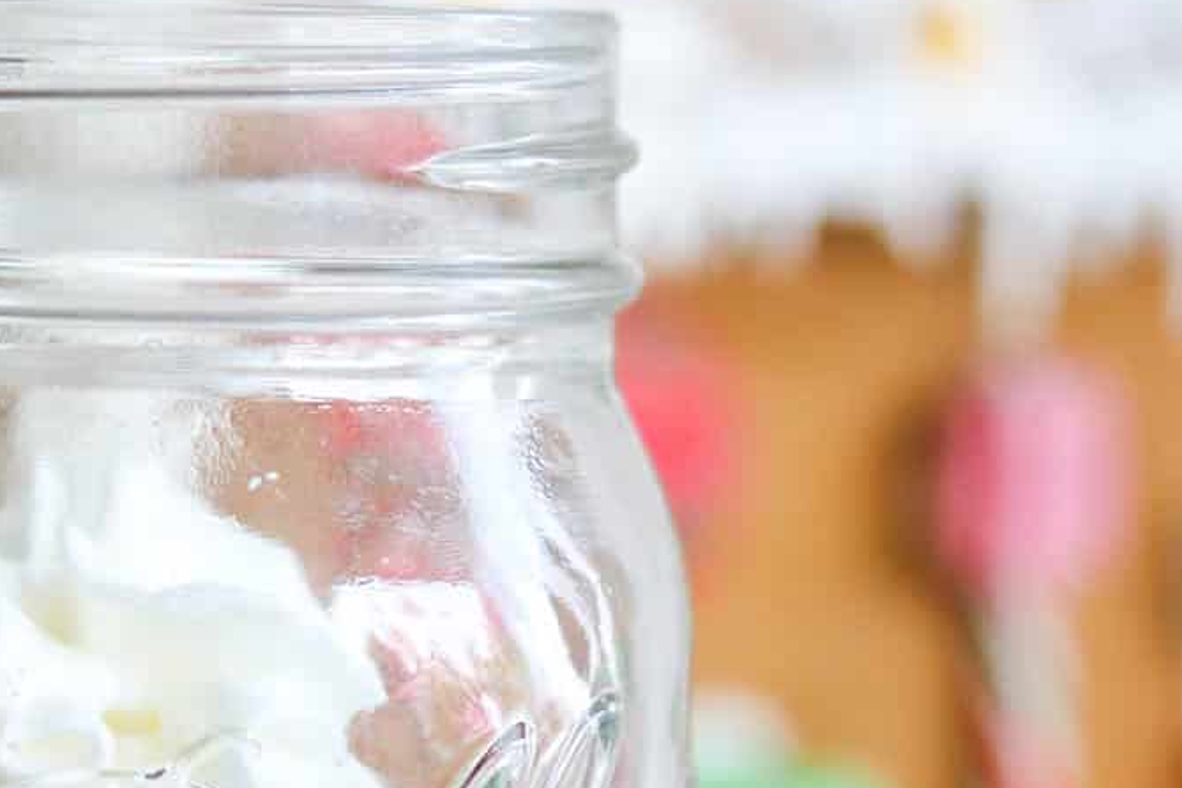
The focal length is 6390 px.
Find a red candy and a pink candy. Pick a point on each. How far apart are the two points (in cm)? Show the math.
Red candy: pixel (682, 419), depth ≈ 72.0 cm
Pink candy: pixel (1032, 479), depth ≈ 73.2 cm
Offset in the image plane ≈ 4.1 cm
Depth offset = 73.2 - 72.0 = 1.2 cm
Straight-line distance = sqrt(offset in the image plane^2 + depth offset^2) = sqrt(4.1^2 + 1.2^2) = 4.3 cm
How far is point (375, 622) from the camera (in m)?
0.410
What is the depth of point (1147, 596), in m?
0.770
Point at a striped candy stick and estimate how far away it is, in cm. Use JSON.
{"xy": [1023, 638], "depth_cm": 75.3}
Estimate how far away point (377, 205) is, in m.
0.411
